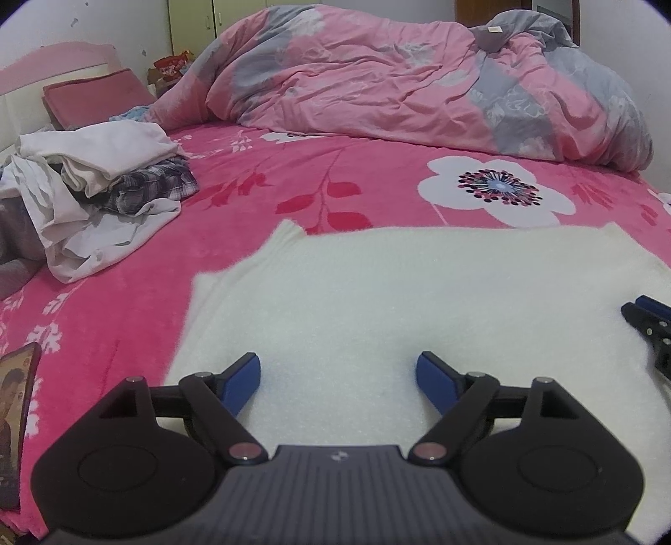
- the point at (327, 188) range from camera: 15.9 inches
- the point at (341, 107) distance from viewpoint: 23.0 inches
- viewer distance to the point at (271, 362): 6.0 inches
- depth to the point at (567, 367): 5.2 inches
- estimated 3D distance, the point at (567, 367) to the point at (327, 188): 13.9 inches
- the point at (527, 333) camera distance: 6.0 inches
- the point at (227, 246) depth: 11.8 inches
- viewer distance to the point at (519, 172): 17.5 inches
